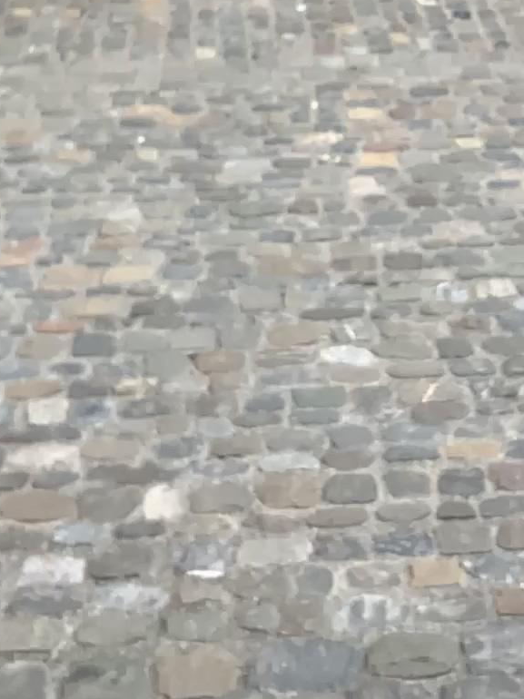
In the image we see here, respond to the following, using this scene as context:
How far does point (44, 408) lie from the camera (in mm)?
2864

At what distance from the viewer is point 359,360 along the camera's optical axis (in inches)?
118

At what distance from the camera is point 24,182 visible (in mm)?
3823

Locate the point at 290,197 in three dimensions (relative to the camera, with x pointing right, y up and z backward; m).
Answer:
(0.07, 0.39, -3.72)

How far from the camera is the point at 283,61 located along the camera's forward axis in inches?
183

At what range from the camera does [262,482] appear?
2635 millimetres

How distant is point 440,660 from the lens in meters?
2.22

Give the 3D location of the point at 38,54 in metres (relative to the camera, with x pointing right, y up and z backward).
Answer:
(-0.73, 0.96, -4.77)

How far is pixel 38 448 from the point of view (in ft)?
8.99

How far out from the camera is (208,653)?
88.9 inches

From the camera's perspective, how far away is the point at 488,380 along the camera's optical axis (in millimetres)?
2913
